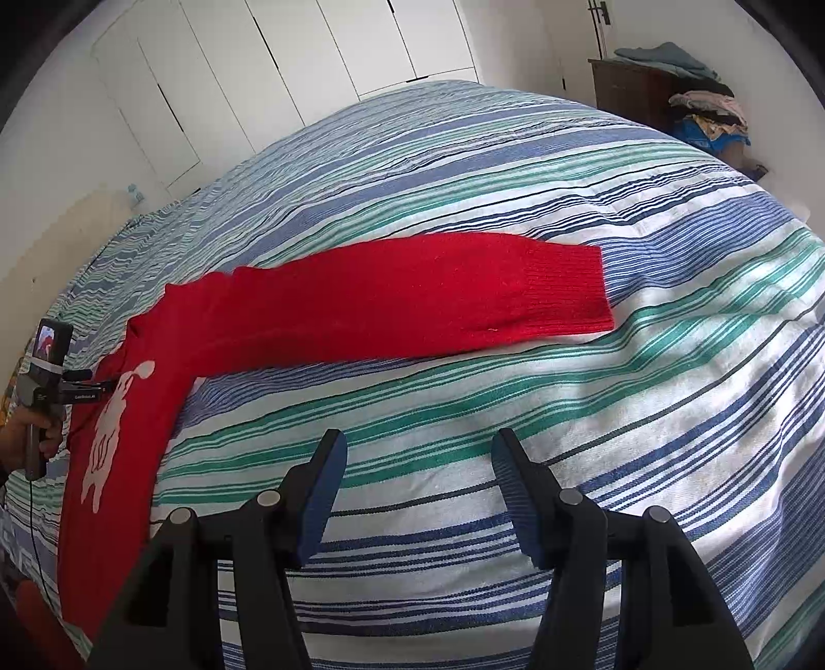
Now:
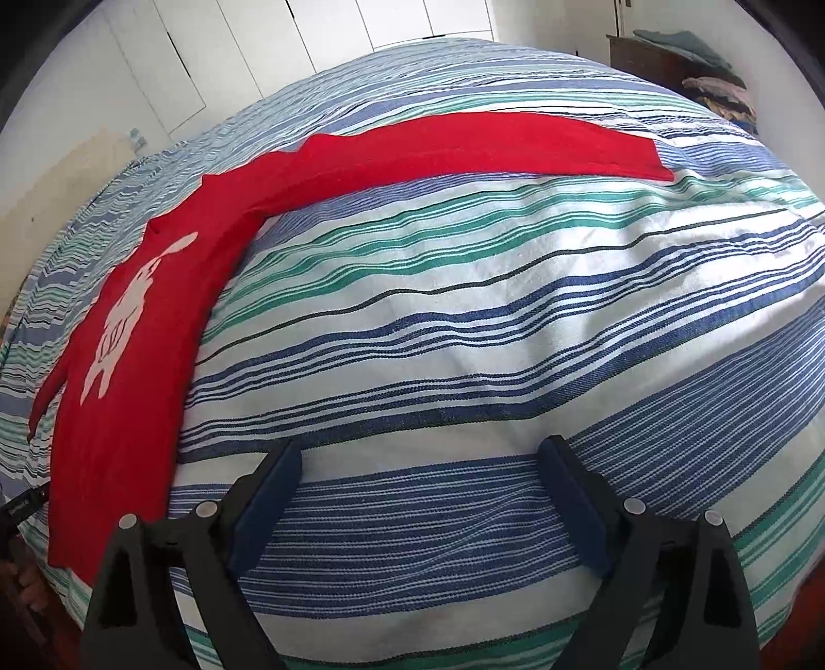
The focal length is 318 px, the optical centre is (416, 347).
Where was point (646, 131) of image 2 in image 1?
[599, 224]
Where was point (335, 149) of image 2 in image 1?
[254, 293]
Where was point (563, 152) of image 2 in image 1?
[452, 318]
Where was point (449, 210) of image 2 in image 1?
[298, 438]
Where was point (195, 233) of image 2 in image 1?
[153, 363]
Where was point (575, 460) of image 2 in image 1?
on the gripper
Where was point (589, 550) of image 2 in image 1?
on the gripper
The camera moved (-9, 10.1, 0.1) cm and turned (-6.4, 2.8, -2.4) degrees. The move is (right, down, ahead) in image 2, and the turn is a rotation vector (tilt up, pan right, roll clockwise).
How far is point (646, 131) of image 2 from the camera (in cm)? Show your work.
Same point in image 1: (599, 224)
Lens distortion: too large to triangulate
Depth ≈ 18.6 cm
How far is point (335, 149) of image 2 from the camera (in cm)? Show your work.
Same point in image 1: (254, 293)
Lens distortion: too large to triangulate
Depth ≈ 25.0 cm
